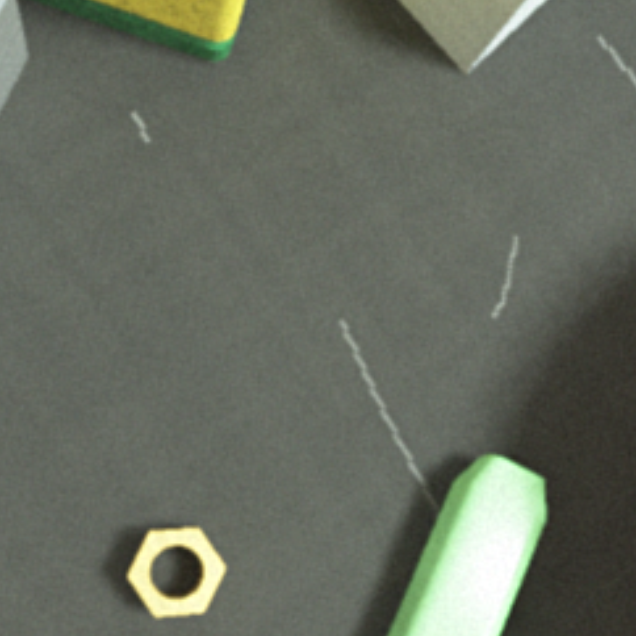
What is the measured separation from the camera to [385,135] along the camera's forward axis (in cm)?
16.5

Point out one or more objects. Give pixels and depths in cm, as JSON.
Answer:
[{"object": "nut", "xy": [185, 600], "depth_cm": 13.6}, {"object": "plug", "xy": [453, 611], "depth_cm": 14.1}]

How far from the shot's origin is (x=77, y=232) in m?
0.151

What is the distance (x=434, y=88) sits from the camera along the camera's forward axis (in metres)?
0.169

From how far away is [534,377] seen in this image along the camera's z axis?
0.163 m

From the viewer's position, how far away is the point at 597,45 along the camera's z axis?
17.7cm

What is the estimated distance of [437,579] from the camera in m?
0.142

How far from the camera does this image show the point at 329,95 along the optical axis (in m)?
0.164

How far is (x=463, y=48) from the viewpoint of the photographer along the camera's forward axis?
0.166 meters
